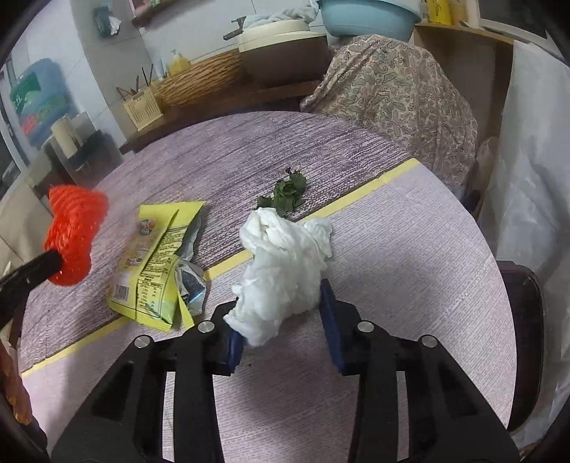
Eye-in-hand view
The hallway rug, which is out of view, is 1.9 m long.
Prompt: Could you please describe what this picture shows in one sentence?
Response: Black gripper fingers hold a crumpled white item over a greyish wood-grain table with a yellow stripe, with a yellow-green packet and a small dark green item nearby, a crumpled orange-red item at the left, and household containers in the background.

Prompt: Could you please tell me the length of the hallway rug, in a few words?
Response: 1.9 m long

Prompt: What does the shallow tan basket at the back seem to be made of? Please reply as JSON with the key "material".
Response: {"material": "woven wicker"}

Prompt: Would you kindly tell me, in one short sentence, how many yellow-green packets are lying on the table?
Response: There is one yellow-green packet on the table.

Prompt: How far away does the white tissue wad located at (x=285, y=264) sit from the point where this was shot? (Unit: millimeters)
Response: 96mm

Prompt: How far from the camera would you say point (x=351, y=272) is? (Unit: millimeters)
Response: 135mm

